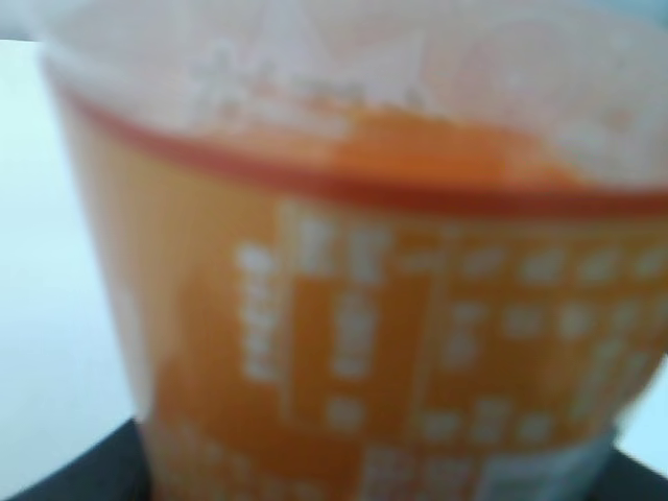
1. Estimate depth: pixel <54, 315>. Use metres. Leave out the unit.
0.221
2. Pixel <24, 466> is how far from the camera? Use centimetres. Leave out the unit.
17.5
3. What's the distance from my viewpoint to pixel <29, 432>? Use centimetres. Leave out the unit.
18.3
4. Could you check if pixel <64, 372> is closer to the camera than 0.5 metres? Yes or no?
yes
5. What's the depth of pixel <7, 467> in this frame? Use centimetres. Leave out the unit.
17.3
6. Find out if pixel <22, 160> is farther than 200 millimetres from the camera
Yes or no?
yes
